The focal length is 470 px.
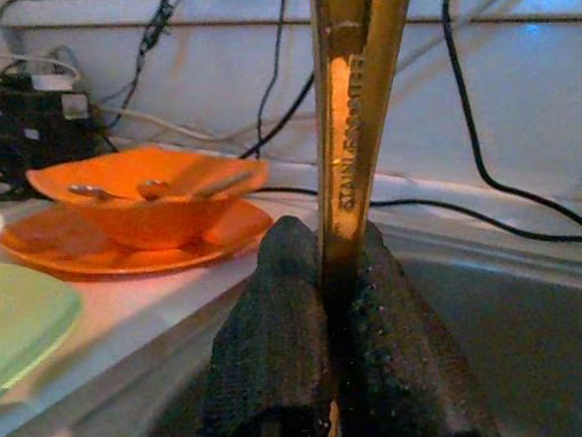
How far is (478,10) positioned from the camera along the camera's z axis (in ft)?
1.291

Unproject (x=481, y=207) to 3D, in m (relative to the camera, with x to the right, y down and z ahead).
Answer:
(0.189, -0.011, 0.456)

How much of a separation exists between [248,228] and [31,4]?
0.581 metres

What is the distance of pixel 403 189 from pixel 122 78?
1.407 ft

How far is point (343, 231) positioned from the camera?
7.0 cm

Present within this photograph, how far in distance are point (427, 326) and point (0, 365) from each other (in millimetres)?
227

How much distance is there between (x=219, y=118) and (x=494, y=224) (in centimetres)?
34.3

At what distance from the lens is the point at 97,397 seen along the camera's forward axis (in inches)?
8.76

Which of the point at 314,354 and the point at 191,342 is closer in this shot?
the point at 314,354

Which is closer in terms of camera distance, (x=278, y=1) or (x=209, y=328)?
(x=209, y=328)

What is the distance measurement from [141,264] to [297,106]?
0.707ft

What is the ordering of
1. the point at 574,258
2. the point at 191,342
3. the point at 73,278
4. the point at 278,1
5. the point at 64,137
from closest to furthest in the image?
the point at 191,342 → the point at 73,278 → the point at 574,258 → the point at 278,1 → the point at 64,137

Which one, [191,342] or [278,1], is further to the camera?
[278,1]

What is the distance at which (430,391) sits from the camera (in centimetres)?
5.7

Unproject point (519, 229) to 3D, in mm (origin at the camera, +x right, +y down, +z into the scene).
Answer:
(218, 11, 439)

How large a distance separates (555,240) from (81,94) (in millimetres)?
610

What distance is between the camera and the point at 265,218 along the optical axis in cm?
40.7

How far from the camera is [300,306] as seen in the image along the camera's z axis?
6.8 cm

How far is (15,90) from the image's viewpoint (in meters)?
0.615

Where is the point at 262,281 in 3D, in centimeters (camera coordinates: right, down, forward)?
(-0.5, 1.0, 7.3)

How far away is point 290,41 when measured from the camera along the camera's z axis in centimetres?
50.3

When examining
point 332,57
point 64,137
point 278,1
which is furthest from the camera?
point 64,137

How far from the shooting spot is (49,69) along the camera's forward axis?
0.704 metres
